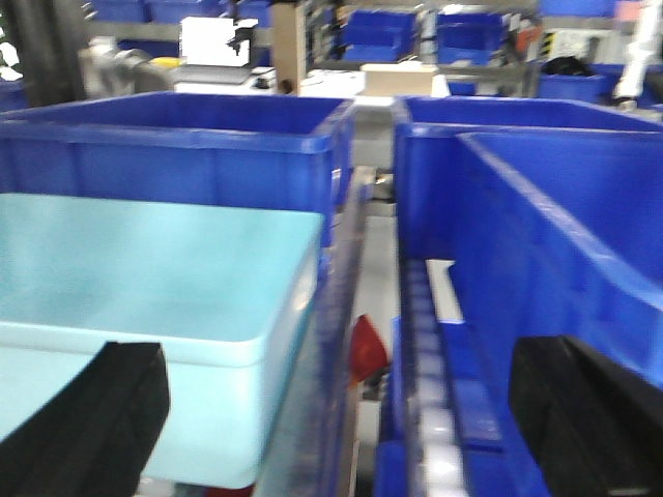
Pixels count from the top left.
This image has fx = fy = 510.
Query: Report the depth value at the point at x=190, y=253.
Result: 20.8 inches
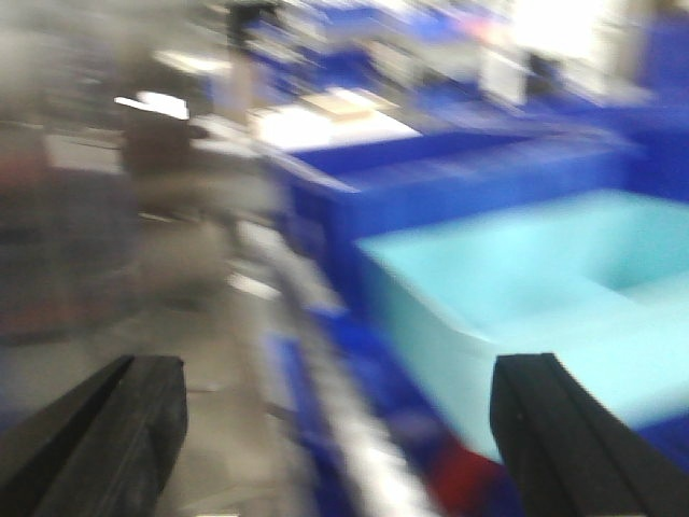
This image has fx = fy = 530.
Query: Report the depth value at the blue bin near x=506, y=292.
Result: 22.9 inches
